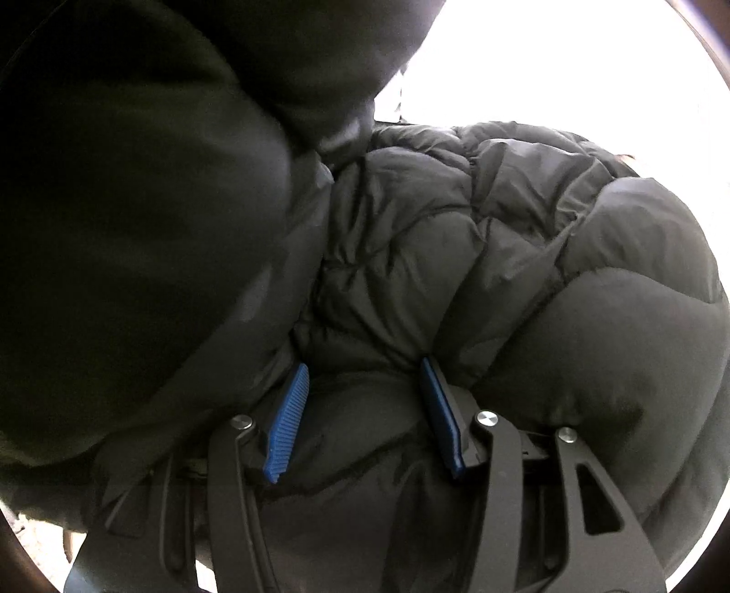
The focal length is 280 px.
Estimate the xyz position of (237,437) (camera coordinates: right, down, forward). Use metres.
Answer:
(-0.037, 0.040, 0.067)

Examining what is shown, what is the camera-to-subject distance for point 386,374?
0.399 feet

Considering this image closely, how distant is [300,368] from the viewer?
11.9cm

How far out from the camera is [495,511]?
42 mm

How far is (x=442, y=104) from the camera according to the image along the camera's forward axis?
0.962 ft

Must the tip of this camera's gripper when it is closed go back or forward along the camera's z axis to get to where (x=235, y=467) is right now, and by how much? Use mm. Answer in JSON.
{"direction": "back", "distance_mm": 73}

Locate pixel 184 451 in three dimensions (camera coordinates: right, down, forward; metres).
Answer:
(-0.055, 0.047, 0.063)

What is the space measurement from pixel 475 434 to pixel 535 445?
21 millimetres

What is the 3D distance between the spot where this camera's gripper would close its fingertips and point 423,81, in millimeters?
374

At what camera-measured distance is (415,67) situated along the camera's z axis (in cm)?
28.9

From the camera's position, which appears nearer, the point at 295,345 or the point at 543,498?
the point at 543,498

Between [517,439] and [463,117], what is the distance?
0.364 m

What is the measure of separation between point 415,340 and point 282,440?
0.218 ft

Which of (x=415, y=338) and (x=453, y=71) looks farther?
(x=453, y=71)

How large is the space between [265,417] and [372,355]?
5.2 centimetres

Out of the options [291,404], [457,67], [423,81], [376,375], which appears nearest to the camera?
[291,404]

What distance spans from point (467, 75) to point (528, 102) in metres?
0.083

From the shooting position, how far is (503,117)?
0.884 feet

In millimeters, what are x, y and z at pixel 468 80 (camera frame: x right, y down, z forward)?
(130, -271, 255)

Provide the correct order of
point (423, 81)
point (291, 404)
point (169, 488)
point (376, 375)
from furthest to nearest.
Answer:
point (423, 81) → point (376, 375) → point (291, 404) → point (169, 488)

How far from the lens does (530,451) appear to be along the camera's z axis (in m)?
0.063

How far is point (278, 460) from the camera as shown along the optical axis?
7.2cm

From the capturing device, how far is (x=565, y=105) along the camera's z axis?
217 millimetres

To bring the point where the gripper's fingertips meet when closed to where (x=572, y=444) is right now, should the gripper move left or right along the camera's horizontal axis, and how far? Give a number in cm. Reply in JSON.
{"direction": "right", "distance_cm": 6.0}

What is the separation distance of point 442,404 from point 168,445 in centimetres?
8.9

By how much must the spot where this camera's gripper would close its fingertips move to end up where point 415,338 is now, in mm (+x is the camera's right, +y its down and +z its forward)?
(20, -19, -14)
